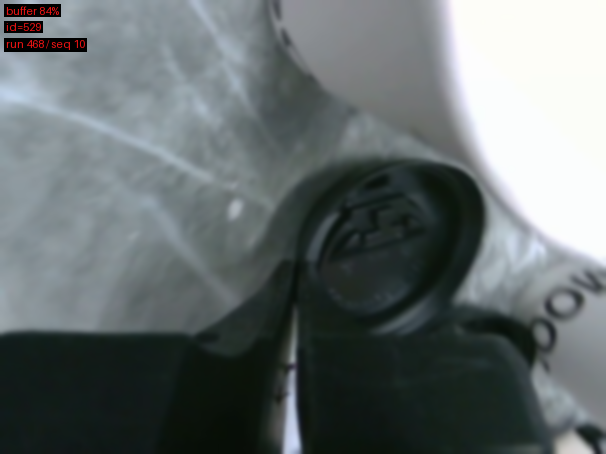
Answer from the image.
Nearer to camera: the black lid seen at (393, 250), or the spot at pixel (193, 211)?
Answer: spot at pixel (193, 211)
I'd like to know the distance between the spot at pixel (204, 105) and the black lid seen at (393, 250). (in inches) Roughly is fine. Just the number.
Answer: 4
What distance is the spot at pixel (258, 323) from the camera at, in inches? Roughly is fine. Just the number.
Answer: 3
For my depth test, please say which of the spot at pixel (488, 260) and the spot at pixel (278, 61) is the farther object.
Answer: spot at pixel (488, 260)
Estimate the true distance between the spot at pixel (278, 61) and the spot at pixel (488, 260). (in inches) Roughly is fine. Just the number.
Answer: 6
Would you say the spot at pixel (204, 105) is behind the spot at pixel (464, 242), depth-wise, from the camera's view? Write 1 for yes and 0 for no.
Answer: 0
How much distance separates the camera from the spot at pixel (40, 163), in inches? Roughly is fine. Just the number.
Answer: 5
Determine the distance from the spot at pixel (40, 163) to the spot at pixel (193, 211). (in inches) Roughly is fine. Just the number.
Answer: 2
